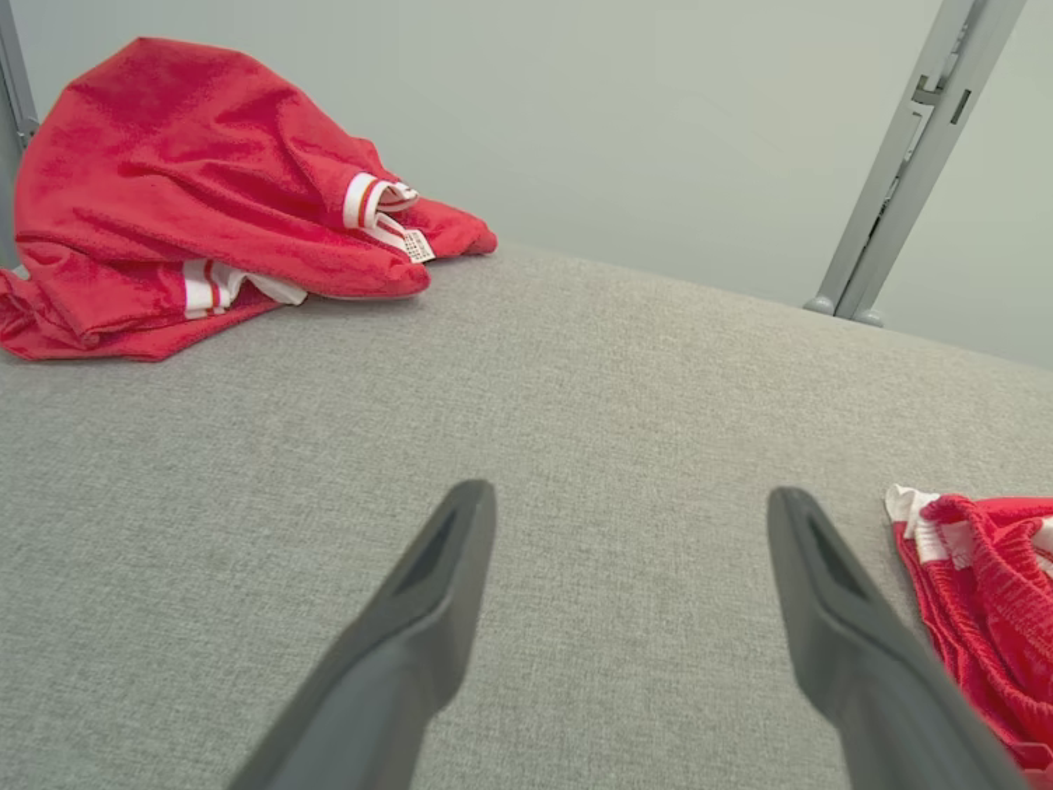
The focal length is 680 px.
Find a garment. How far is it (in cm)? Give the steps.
Pixel: (209, 208)
Edges: (178, 42), (248, 316)
Size in the image = sqrt((248 - 178)^2 + (316 - 42)^2) = 283 px
Physical size: about 13.4 cm
Distance = focal length * physical size / size in the image = 680 * 13.4 / 283 = 32.2 cm
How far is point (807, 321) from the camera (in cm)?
49.4
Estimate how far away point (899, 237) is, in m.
0.803
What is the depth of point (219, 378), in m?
0.307
